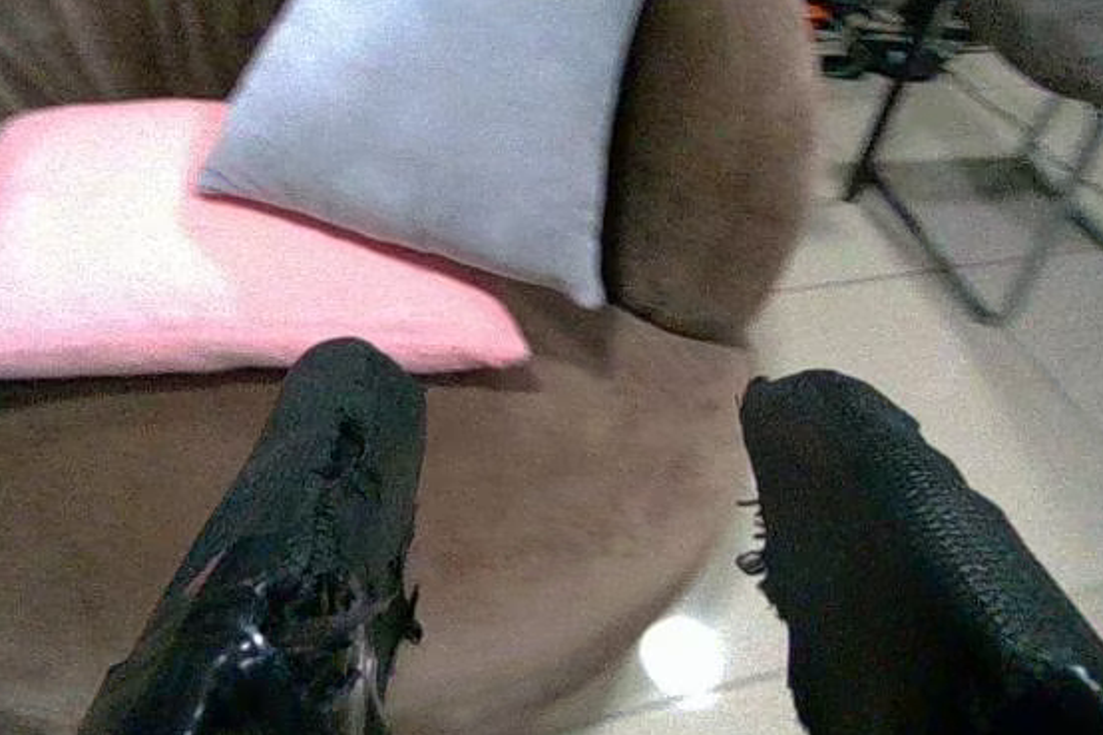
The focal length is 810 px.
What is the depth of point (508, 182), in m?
0.515
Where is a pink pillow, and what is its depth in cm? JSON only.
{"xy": [88, 263], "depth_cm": 52.1}
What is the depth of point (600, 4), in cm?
54.3
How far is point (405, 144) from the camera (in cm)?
50.5
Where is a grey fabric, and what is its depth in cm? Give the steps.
Pixel: (425, 104)
Endpoints: (288, 4), (619, 74)
Span in the image = √((619 - 288)² + (74 - 4)²) = 338 px
Real span ≈ 22.9 cm
Depth = focal length × real span / span in the image = 810 × 22.9 / 338 = 54.9 cm
